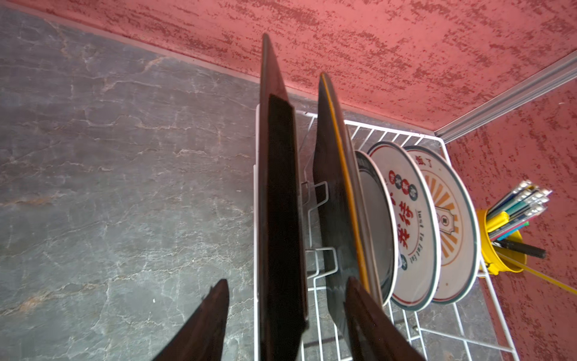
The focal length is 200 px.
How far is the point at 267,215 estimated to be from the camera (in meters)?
0.093

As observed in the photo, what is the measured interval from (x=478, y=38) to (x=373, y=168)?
35.4 centimetres

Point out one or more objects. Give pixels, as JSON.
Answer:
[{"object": "white wire dish rack", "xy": [389, 131]}]

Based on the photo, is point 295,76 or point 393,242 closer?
point 393,242

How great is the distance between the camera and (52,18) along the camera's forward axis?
0.304 meters

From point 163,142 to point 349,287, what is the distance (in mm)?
312

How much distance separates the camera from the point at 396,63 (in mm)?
394

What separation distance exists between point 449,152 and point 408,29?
1.345 feet

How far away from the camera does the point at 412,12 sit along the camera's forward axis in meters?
0.313

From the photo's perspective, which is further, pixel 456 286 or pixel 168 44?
pixel 168 44

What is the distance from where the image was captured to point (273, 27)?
0.335 metres

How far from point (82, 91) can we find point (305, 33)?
34.5 cm

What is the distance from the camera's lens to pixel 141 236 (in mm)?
252

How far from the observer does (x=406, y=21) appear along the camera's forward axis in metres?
0.324

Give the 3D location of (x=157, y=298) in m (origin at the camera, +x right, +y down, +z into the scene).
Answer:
(-0.150, 0.135, 0.237)

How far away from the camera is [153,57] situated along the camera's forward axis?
1.119 ft

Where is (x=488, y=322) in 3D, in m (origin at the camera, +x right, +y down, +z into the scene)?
(0.403, 0.274, 0.402)

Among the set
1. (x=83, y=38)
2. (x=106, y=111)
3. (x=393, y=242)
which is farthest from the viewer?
(x=83, y=38)
